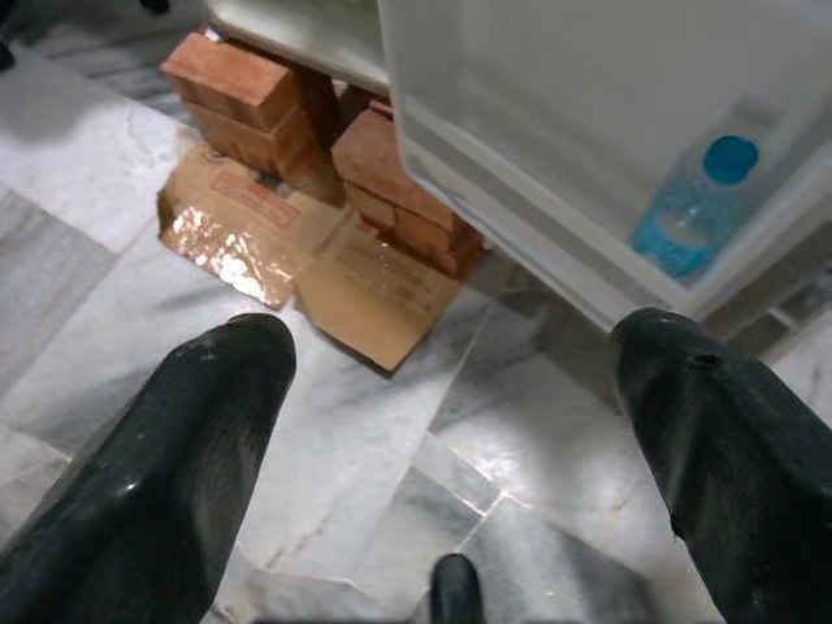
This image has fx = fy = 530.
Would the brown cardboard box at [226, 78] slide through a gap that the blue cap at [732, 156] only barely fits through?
no
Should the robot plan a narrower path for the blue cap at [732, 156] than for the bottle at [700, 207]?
yes
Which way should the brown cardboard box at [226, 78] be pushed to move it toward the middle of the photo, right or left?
right
